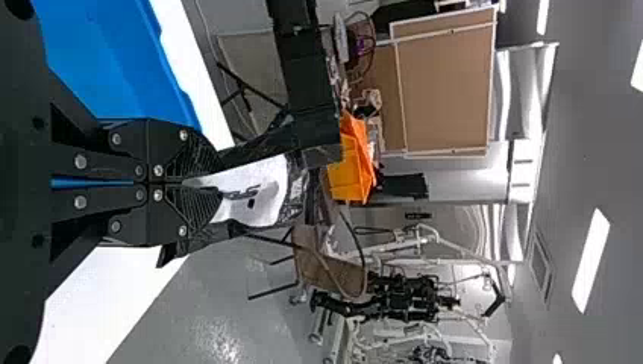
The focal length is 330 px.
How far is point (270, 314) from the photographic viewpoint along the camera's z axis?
2498 mm

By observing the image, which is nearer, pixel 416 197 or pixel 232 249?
pixel 232 249

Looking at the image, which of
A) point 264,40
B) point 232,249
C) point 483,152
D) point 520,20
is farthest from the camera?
point 520,20

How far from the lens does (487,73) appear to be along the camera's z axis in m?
3.230

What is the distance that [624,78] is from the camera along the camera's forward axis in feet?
9.082

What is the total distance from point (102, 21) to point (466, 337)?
6.344 m

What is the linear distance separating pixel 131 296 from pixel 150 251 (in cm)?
6.9

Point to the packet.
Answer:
(258, 190)

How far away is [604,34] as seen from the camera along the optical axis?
9.919 feet

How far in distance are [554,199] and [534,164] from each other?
1.601 ft

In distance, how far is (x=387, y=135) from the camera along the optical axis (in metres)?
3.760

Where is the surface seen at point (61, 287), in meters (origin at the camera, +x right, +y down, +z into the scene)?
(-0.312, 0.126, 0.384)

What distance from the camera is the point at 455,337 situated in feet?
17.952

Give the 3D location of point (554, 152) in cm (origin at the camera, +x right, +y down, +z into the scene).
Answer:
(281.5, -35.0, 402.7)

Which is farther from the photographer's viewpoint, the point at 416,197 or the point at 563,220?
the point at 416,197

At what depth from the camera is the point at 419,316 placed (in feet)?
9.999

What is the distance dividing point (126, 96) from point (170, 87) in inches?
2.52

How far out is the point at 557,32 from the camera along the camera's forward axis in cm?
388.6
